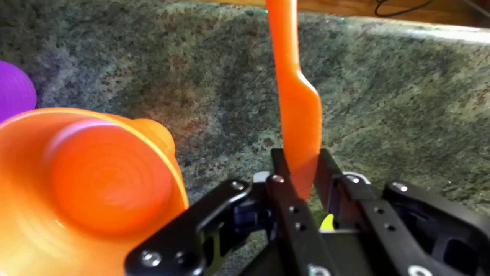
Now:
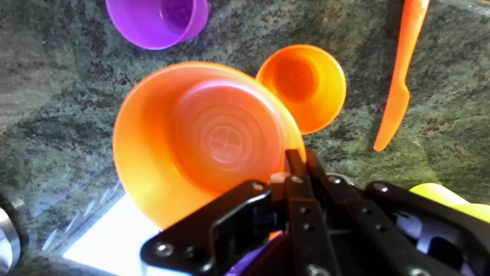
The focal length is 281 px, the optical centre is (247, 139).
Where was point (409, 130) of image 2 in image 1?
hidden
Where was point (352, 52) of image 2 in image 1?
[213, 95]
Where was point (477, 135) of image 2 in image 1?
[369, 147]
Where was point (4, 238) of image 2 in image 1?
out of view
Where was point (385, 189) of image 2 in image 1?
on the gripper
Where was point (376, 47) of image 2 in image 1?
[236, 85]
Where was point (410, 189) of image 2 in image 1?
[323, 220]
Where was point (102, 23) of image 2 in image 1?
out of view
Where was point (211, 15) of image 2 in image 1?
[42, 91]
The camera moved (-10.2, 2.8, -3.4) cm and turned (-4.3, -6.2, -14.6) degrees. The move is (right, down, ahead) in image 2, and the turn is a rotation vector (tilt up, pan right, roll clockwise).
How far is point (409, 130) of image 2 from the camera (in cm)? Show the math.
Match in image 1: hidden, so can't triangulate
Depth ≈ 32.0 cm
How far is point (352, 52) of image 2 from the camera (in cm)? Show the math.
Match in image 1: (213, 95)
Lens distortion: small
With the camera's turn undone = (213, 95) rotated by (4.3, 6.2, 14.6) degrees = (258, 70)
Disparity in x = 258 - 352 = -94 px
Pixels from centre = 258 - 247 = 11 px
Depth = (focal length × move right - pixels from centre × move ahead) / disparity = (281 × (-10.2) - 11 × (-3.4)) / (-94) = (-2866.2 - (-37.4)) / (-94) = -2828.8 / (-94) = 30.1 cm
